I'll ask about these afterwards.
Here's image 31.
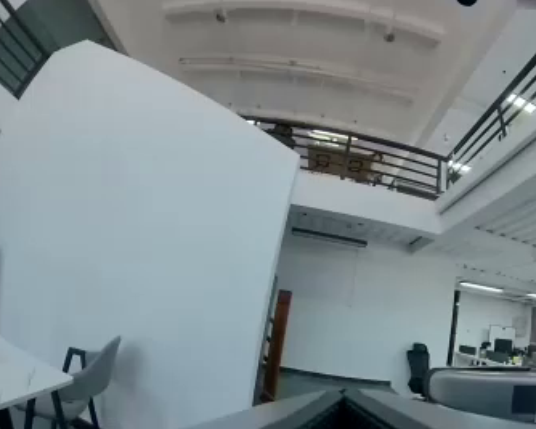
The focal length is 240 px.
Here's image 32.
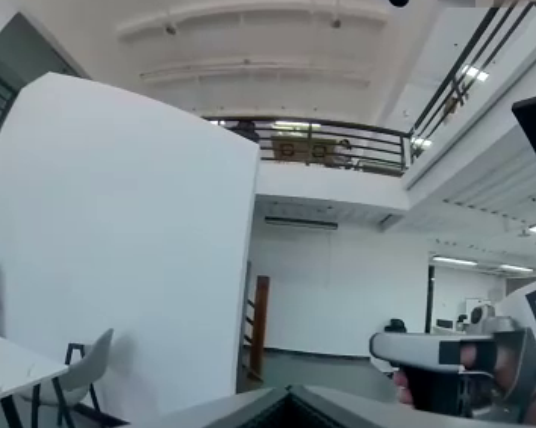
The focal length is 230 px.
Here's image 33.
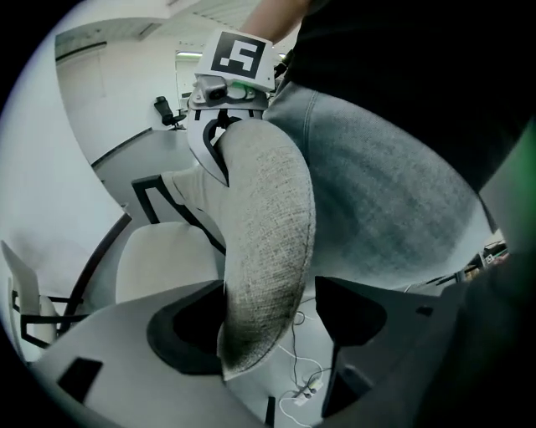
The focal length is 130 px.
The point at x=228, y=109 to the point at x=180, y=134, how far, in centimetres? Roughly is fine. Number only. 322
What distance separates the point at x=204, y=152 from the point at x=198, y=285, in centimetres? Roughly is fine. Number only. 14
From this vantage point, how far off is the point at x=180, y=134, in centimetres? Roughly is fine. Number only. 213
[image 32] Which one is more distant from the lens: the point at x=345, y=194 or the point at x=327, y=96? point at x=327, y=96
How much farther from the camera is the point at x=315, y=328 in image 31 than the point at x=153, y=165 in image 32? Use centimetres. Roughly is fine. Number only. 205
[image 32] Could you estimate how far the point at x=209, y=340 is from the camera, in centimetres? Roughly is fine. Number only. 117
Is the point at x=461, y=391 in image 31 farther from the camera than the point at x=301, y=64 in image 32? Nope.
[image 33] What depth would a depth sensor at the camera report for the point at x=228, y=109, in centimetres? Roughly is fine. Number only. 12
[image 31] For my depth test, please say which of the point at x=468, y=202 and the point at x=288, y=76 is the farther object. point at x=288, y=76
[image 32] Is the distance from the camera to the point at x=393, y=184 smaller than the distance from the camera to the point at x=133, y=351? Nope.
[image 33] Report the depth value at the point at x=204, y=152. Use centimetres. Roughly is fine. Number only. 13
